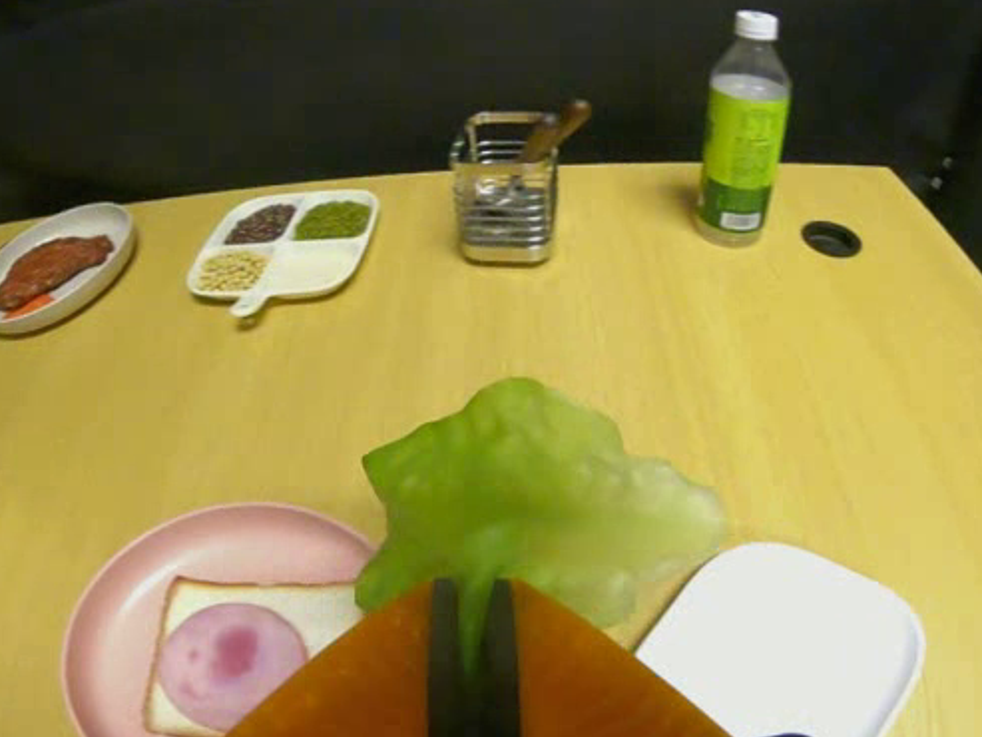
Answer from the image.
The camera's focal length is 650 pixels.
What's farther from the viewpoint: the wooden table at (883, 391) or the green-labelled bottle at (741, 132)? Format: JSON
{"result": "green-labelled bottle"}
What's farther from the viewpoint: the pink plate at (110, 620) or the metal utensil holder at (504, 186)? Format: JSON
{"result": "metal utensil holder"}
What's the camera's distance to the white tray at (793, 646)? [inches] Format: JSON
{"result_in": 9.9}
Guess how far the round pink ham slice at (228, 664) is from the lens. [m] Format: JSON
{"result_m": 0.238}
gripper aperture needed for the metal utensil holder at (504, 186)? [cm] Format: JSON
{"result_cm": 7.7}
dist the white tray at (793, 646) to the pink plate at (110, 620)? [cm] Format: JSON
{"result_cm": 33.9}
